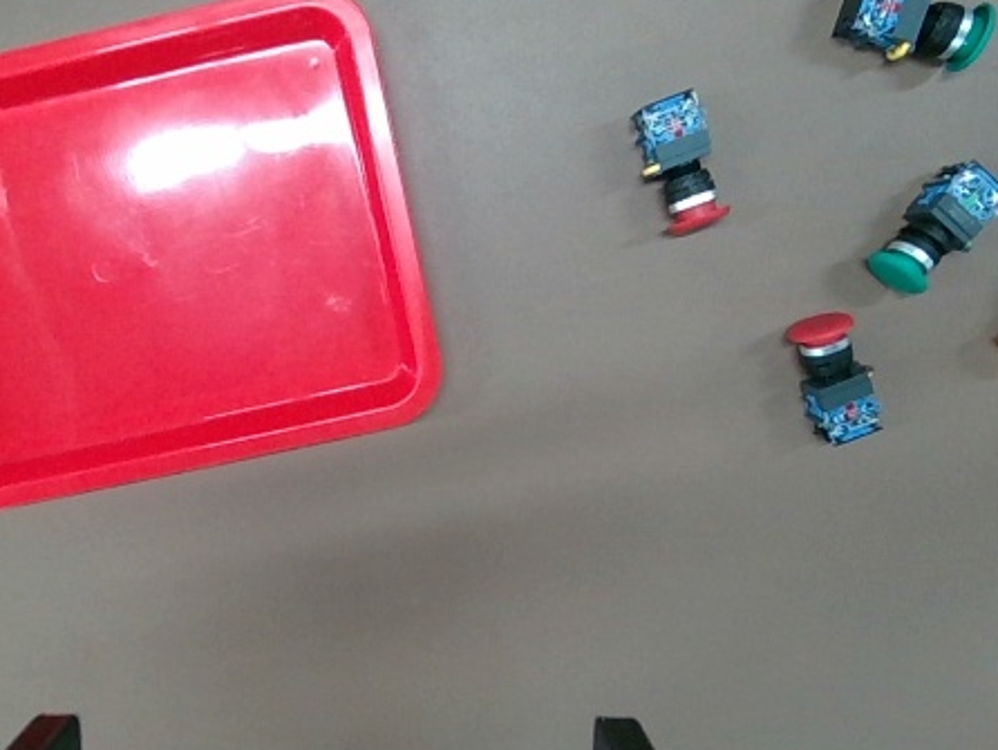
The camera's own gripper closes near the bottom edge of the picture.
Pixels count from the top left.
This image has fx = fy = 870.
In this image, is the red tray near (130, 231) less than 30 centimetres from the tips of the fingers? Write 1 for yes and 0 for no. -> 0
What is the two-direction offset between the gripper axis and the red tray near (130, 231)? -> left: 15.7 centimetres and up: 14.0 centimetres
